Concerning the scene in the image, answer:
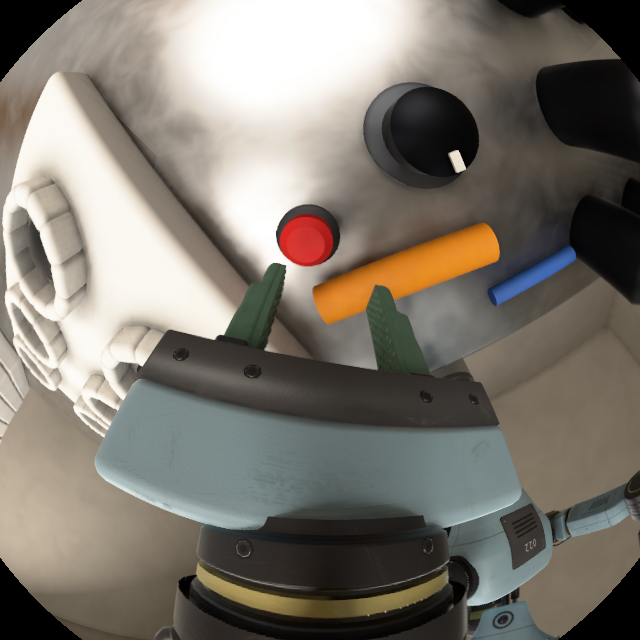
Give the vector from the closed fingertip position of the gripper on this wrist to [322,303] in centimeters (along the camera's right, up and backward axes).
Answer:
(-0.3, -0.7, -4.1)

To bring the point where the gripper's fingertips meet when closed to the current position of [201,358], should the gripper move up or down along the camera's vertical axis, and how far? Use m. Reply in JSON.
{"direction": "down", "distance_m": 0.031}

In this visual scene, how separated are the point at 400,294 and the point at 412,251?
0.117 feet

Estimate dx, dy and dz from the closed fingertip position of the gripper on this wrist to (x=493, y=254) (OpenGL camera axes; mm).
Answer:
(134, 32, -2)

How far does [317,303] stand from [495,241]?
0.16m

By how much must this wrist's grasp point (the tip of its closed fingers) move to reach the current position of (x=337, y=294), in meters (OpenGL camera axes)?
(0.009, -0.001, -0.037)

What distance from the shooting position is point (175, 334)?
62 mm

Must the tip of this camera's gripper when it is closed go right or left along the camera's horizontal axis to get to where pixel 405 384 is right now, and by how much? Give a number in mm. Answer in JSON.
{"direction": "right", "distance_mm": 20}

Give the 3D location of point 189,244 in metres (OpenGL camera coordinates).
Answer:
(-0.099, 0.057, -0.158)

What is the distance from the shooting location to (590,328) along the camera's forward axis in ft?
4.13

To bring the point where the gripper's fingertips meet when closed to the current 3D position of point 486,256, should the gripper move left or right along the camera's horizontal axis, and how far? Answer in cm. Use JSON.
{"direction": "right", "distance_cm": 12.7}

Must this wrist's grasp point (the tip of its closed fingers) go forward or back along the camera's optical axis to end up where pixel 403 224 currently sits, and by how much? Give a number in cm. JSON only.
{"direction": "forward", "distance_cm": 2.9}

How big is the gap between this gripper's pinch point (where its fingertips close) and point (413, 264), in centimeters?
7.1

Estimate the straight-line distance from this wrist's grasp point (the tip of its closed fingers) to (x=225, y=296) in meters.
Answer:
0.08

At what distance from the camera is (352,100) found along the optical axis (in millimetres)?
122

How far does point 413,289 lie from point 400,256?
2.8 centimetres

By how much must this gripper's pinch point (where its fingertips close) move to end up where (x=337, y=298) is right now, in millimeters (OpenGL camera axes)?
(9, -4, -37)

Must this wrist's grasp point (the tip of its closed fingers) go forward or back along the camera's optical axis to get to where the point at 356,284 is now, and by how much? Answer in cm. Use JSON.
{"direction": "forward", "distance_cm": 3.2}

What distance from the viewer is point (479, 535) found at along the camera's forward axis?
264 millimetres

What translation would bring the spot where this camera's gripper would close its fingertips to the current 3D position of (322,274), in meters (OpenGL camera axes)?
(-0.003, 0.020, -0.061)
